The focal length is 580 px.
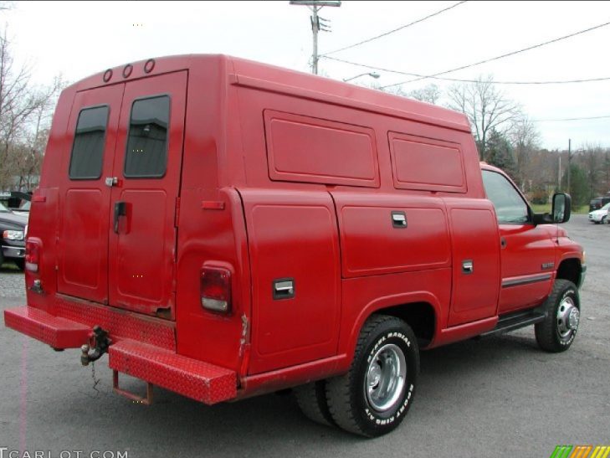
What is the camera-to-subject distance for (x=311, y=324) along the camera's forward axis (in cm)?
367

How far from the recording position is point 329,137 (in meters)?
4.10

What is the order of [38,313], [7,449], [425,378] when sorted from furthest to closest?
[425,378] → [38,313] → [7,449]

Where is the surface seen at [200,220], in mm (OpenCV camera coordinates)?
(-627, -50, 3496)

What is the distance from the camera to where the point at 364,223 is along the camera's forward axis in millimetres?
4086

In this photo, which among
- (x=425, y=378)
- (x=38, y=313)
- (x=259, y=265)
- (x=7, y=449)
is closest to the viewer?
(x=259, y=265)

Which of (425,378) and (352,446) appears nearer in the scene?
(352,446)

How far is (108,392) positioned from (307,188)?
2.83 m

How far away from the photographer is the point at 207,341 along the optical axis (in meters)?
3.50

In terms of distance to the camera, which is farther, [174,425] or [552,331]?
[552,331]

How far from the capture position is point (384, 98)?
472cm

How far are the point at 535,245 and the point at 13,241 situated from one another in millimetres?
10548

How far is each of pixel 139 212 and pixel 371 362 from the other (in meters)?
1.94

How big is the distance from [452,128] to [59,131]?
3.47 m

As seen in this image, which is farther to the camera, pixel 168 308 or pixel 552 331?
pixel 552 331

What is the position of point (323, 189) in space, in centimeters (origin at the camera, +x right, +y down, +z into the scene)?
(12, -27, 394)

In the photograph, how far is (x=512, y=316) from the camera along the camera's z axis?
20.5 feet

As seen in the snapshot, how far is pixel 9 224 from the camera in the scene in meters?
12.3

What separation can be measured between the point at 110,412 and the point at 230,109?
2.76 meters

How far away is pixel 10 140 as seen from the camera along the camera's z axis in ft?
95.7

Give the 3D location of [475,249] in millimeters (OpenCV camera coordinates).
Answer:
(1507, 177, 5163)

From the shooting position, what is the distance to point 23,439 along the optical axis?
4164 millimetres

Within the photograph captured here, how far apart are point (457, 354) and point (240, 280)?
4.35 metres
